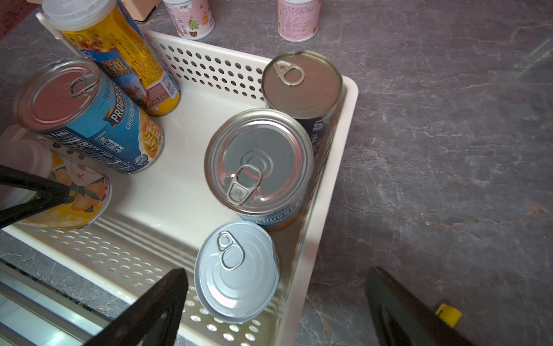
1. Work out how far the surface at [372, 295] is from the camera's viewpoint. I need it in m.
Roughly 0.092 m.
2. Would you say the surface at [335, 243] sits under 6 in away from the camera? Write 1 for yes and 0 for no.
0
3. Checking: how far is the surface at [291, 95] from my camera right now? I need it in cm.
I'd say 17.6 cm.
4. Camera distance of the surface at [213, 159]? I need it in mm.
That's 156 mm.
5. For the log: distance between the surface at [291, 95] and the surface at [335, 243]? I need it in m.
Roughly 0.164 m in a straight line.
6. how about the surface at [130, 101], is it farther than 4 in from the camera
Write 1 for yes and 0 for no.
1
